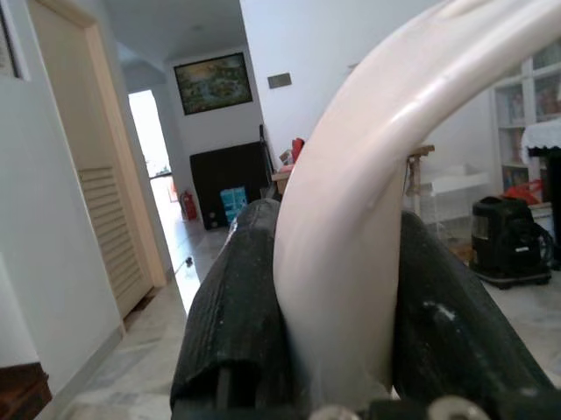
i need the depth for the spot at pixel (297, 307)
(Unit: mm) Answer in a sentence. From where the picture was taken, the spot at pixel (297, 307) is about 59 millimetres away.
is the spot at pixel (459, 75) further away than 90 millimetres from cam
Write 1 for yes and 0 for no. 0
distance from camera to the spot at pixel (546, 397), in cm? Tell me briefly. The spot at pixel (546, 397) sits 9.9 centimetres from the camera.
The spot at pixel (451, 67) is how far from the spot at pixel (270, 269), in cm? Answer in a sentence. The estimated distance from the spot at pixel (451, 67) to the spot at pixel (270, 269) is 5.2 centimetres.
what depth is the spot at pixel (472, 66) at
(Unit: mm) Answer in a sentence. The spot at pixel (472, 66) has a depth from the camera of 67 millimetres.
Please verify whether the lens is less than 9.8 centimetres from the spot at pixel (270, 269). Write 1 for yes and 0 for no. 1
